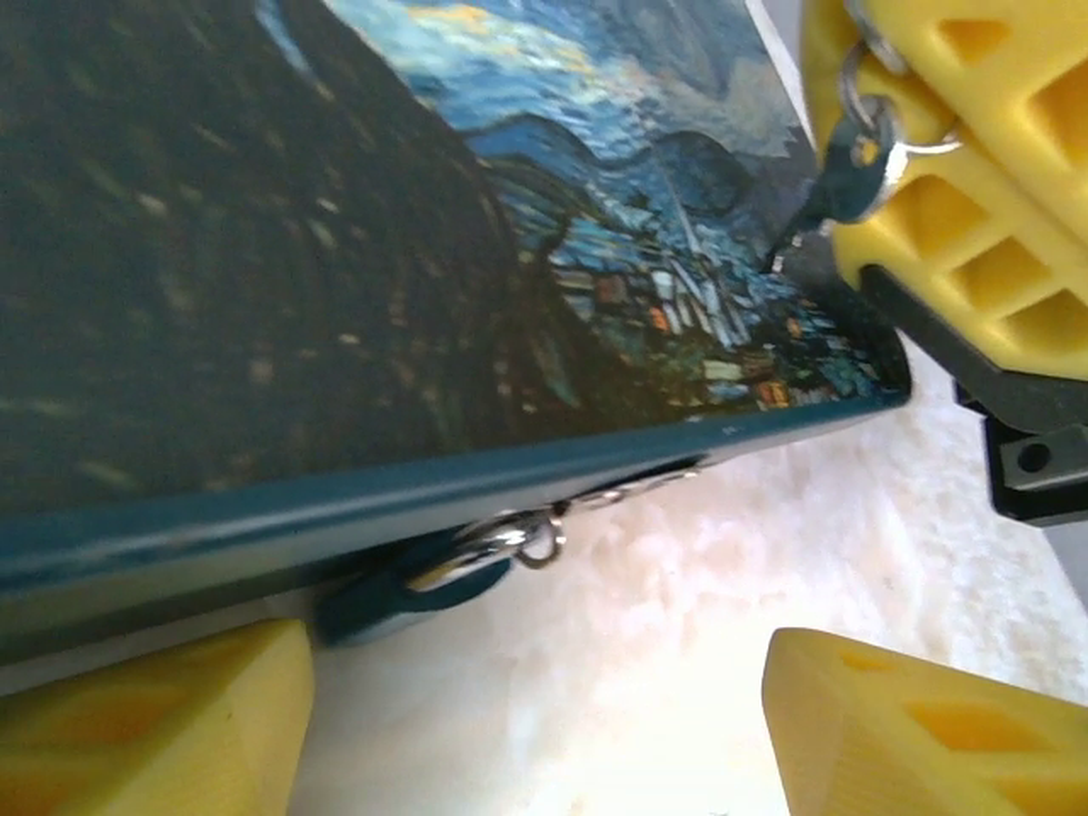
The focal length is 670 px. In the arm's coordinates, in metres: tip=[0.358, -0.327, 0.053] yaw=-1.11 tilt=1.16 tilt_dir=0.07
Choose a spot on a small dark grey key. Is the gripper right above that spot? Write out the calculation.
Small dark grey key: pixel (859, 177)
Spot straight below the gripper: (400, 690)
Offset right in the image ~ 0.000 m
Offset up in the image ~ 0.047 m
Image right, in the arm's axes = (cos(yaw), sin(yaw)) = (cos(-1.11), sin(-1.11)) = (0.445, -0.896)
Image up, in the arm's axes = (-sin(yaw), cos(yaw)) = (0.896, 0.445)
Move = offset right * image right + offset up * image up = 0.000 * (0.445, -0.896) + 0.047 * (0.896, 0.445) = (0.042, 0.021) m
Target = tip + move = (0.358, -0.327) + (0.042, 0.021) = (0.400, -0.306) m
Length of the move = sqrt(0.042**2 + 0.021**2) = 0.047 m
Lined up (within 0.02 m)? 0.047 >= 0.02, so no
